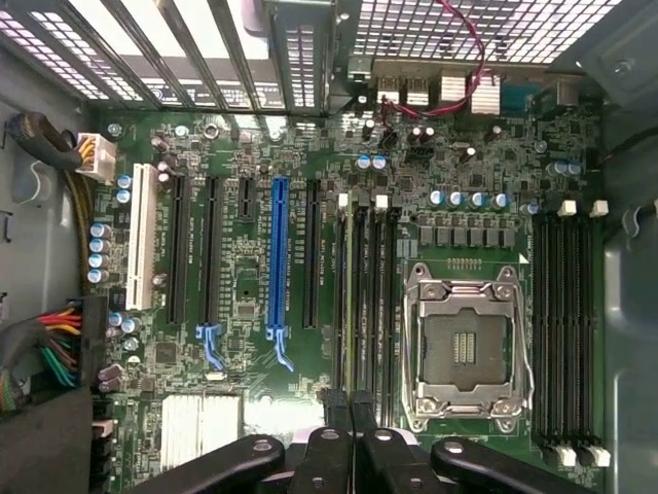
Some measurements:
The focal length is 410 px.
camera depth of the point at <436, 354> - 24.8 centimetres
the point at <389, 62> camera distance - 22.6 centimetres
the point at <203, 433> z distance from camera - 23.5 centimetres
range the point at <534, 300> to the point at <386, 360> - 10.1 centimetres
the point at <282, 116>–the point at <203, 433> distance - 19.8 centimetres
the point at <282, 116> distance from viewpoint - 25.7 centimetres
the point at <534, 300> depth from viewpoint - 25.4 centimetres
